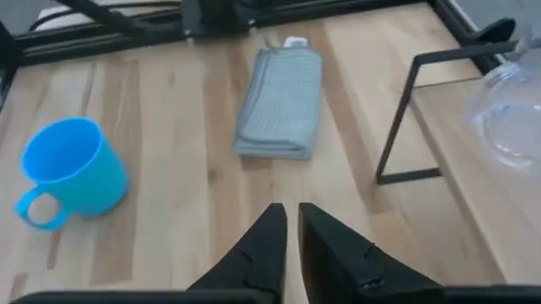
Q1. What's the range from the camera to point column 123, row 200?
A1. The depth is 0.427 metres.

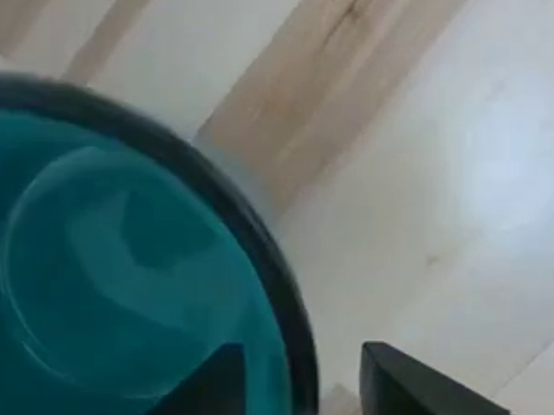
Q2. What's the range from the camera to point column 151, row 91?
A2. The depth is 0.188 metres.

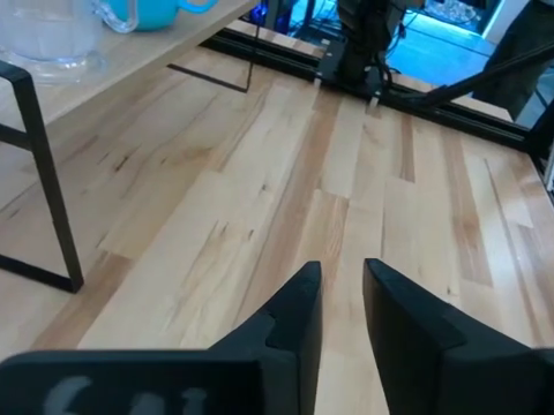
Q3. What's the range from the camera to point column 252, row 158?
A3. The depth is 0.476 metres.

